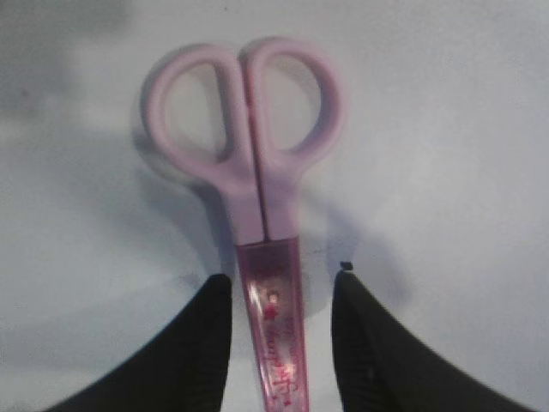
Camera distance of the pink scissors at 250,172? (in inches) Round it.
Maybe 5 inches.
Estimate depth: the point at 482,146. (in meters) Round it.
Roughly 0.13 meters.
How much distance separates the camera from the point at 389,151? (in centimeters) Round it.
I'd say 12 centimeters.
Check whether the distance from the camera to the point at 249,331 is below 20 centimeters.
yes
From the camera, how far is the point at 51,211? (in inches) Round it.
About 5 inches.
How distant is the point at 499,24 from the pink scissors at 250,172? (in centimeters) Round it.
About 8 centimeters, straight-line.
